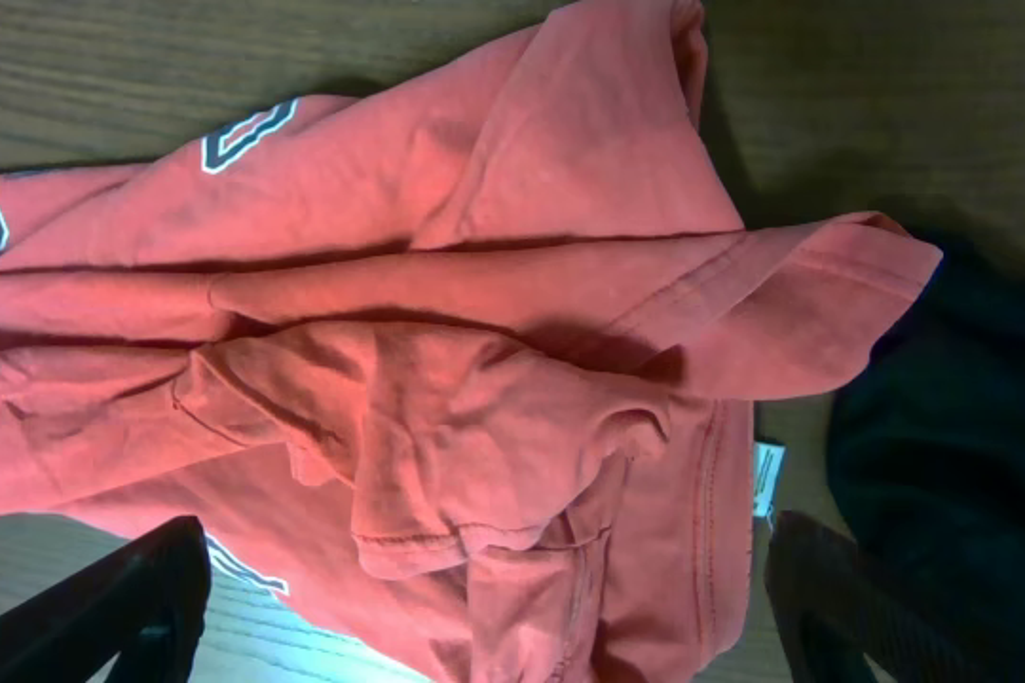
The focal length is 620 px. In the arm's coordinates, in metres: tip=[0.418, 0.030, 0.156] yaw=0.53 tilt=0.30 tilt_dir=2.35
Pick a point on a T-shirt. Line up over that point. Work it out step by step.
T-shirt: at (397, 332)
Spot straight below the gripper: (511, 391)
Offset right in the image ≈ -0.042 m
Offset up in the image ≈ 0.019 m
Image right, in the arm's axes = (cos(yaw), sin(yaw)) = (cos(0.53), sin(0.53)) = (0.863, 0.506)
Image up, in the arm's axes = (-sin(yaw), cos(yaw)) = (-0.506, 0.863)
Move = offset right × image right + offset up × image up = -0.042 × (0.863, 0.506) + 0.019 × (-0.506, 0.863) = (-0.046, -0.005) m
New position = tip + move = (0.418, 0.030) + (-0.046, -0.005) = (0.372, 0.025) m
Length of the move = √((-0.046)² + (-0.005)²) = 0.046 m
Already lined up (within 0.02 m)? 0.046 ≥ 0.02, so no
